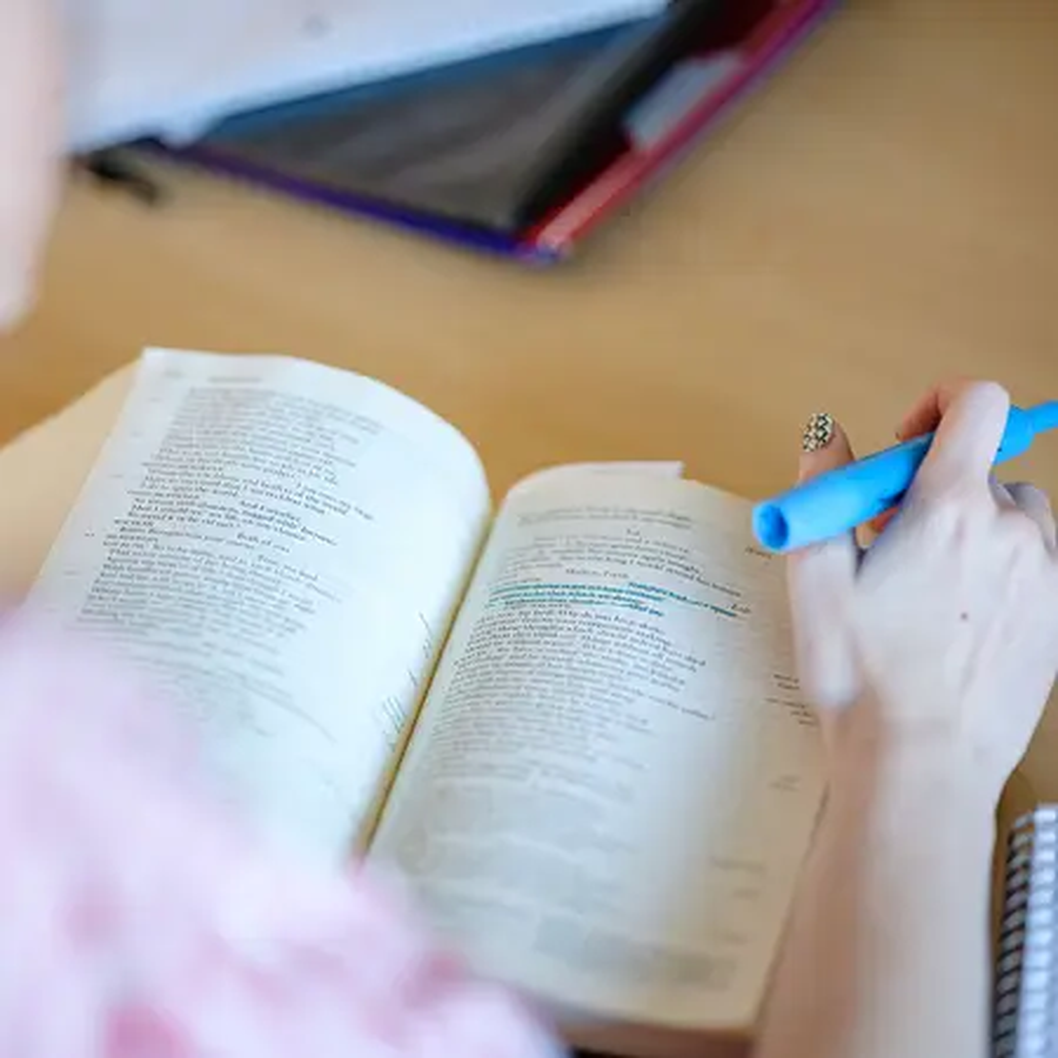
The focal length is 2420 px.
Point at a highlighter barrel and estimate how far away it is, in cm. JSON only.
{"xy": [868, 487], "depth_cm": 71.7}
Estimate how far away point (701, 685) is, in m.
0.725
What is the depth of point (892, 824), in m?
0.662
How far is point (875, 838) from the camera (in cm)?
66.1
